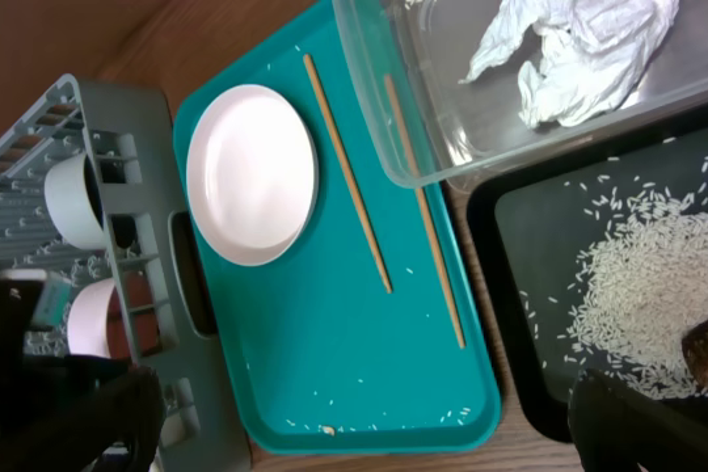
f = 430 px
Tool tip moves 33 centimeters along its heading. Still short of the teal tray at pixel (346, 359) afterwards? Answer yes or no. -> No.
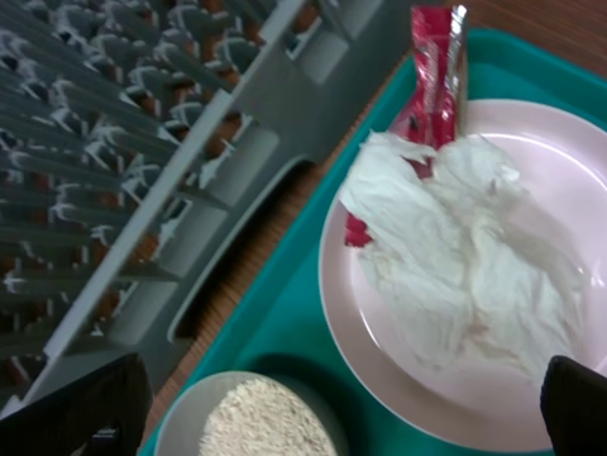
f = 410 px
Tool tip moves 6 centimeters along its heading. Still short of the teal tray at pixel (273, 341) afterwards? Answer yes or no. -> Yes.
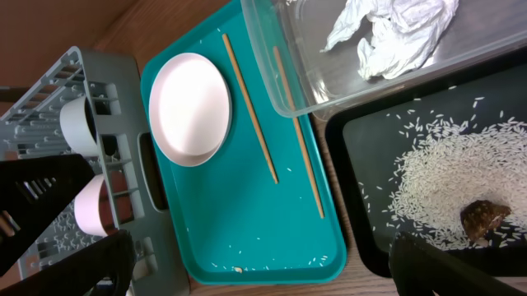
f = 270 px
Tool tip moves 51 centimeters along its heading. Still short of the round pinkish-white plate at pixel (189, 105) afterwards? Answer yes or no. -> No.
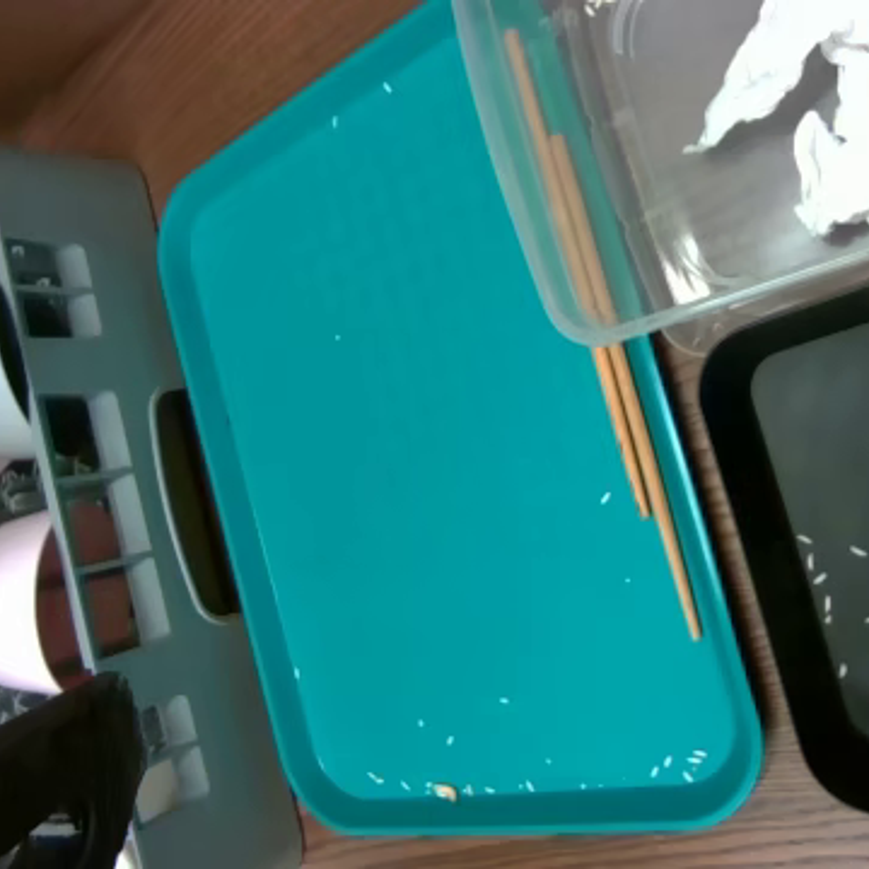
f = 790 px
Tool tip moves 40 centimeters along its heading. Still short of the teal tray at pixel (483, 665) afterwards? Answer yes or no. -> No.
